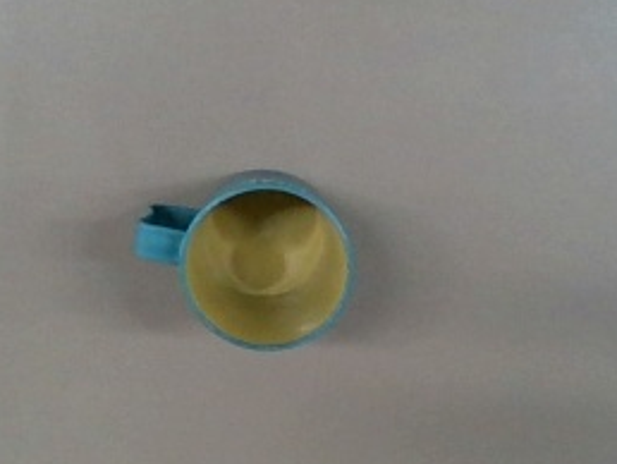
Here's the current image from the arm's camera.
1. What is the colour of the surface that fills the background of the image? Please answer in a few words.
Plain greyish beige
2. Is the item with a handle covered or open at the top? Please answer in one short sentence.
It is open at the top, with its interior visible.
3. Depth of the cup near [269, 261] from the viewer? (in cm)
53.1 cm.
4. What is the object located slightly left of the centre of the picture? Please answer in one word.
Mug
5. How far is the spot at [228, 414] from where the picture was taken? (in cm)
54.8 cm.
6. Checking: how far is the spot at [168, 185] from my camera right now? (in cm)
52.3 cm.
